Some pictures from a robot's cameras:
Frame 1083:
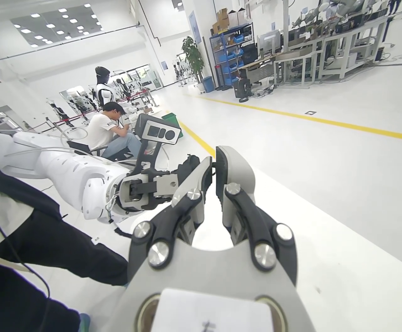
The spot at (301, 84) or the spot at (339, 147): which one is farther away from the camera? spot at (301, 84)
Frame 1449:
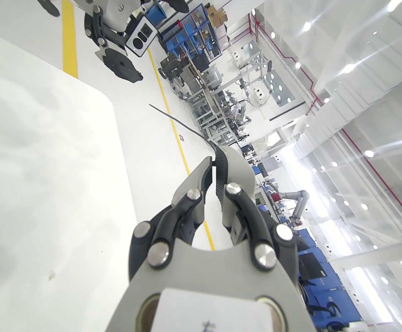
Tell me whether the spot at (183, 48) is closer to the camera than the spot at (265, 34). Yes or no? Yes
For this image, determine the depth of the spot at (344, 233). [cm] 672
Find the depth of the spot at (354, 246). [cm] 654
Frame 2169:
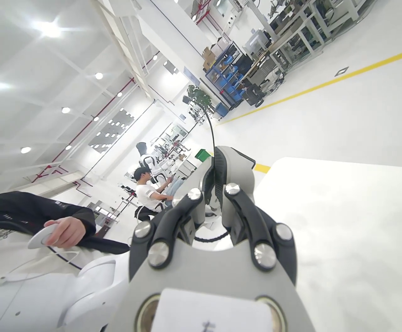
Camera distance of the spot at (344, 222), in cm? 32
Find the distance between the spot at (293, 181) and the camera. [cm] 49
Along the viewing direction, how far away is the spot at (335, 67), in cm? 203
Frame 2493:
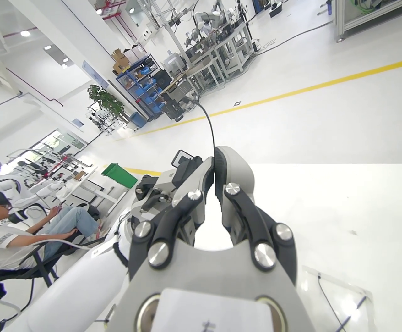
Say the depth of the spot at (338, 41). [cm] 216
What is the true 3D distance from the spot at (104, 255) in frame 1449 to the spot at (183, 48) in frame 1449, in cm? 570
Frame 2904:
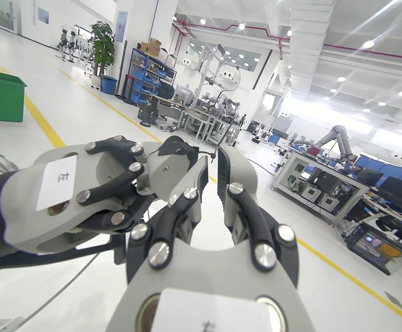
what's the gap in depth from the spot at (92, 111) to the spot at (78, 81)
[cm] 168
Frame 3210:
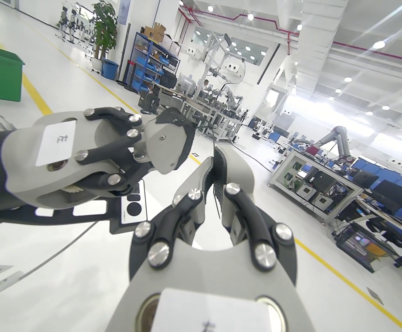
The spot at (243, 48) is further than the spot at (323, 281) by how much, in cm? 504
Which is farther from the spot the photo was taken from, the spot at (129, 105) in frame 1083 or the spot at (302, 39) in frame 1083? spot at (302, 39) in frame 1083
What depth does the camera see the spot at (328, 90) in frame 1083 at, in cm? 270
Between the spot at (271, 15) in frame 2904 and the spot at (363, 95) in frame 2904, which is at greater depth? spot at (363, 95) in frame 2904
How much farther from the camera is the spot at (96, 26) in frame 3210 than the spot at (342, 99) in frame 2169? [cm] 268
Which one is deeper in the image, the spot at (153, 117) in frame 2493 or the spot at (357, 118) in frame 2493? spot at (153, 117) in frame 2493
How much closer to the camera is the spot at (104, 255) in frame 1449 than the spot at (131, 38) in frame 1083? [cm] 563
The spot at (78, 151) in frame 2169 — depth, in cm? 704
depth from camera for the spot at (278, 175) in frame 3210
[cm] 298
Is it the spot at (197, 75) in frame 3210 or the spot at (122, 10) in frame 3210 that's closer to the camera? spot at (122, 10) in frame 3210
